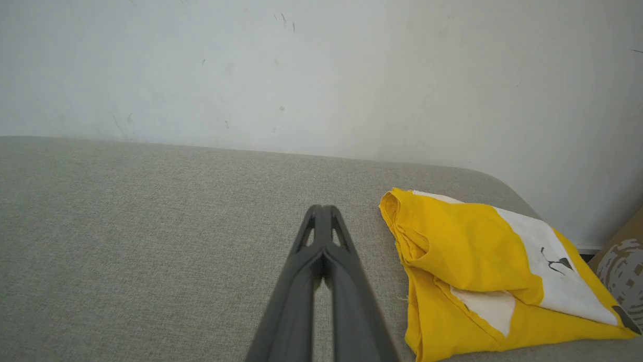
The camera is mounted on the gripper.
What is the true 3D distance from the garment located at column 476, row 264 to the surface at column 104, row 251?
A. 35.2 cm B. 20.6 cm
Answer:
A
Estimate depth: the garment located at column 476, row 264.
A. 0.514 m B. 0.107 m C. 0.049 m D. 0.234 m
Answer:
D
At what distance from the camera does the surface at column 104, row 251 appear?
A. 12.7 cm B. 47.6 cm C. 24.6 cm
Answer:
C
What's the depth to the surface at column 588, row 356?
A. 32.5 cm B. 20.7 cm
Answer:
B
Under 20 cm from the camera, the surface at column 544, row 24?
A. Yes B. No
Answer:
B
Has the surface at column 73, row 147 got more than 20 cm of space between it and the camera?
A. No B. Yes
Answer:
B
